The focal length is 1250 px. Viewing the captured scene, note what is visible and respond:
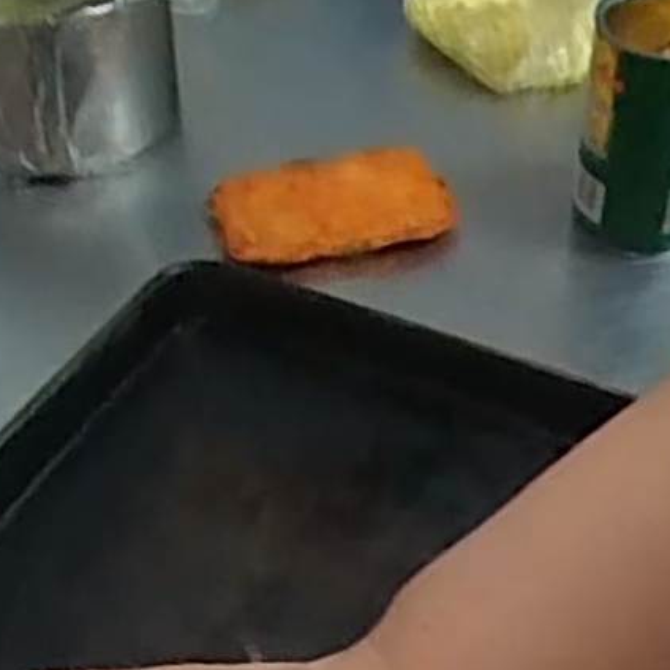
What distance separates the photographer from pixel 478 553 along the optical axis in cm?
30.9

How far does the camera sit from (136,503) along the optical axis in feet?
1.67

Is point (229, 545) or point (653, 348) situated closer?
point (229, 545)

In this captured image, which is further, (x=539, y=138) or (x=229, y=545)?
(x=539, y=138)

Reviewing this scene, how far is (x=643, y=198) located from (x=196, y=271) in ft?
0.71

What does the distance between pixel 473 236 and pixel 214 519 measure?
22.1cm

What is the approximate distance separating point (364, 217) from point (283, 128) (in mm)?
175

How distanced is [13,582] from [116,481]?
0.202 feet

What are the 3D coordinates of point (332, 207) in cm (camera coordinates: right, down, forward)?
(-0.1, -6.5, 64.0)

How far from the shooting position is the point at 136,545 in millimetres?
494

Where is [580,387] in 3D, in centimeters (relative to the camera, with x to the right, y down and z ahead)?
(10.4, 2.3, 52.9)

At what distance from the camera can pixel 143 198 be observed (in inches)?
28.17

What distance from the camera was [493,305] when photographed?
595 millimetres

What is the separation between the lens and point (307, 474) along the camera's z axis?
1.722ft

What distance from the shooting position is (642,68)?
0.56m

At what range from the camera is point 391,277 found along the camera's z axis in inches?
24.24

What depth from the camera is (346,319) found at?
0.57m

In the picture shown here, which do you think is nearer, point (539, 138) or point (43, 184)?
point (43, 184)

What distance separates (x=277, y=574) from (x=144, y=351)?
124 mm

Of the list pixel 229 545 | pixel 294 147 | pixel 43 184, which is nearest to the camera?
pixel 229 545

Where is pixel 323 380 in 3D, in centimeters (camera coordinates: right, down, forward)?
(-0.5, 2.0, 55.7)

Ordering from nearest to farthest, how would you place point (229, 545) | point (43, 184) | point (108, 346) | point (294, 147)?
point (229, 545)
point (108, 346)
point (43, 184)
point (294, 147)

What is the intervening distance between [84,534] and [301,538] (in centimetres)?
8.7
